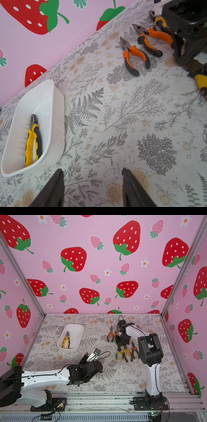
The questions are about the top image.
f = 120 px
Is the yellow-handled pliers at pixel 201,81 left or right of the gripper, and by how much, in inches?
7.1 inches right
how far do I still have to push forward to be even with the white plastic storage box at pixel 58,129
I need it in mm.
163 millimetres
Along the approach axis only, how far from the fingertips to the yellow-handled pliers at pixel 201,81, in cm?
13.2 centimetres
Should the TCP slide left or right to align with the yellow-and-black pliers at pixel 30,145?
Left
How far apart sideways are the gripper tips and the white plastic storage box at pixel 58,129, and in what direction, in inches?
3.6 inches left
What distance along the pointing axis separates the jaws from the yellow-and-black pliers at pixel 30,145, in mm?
191 millimetres
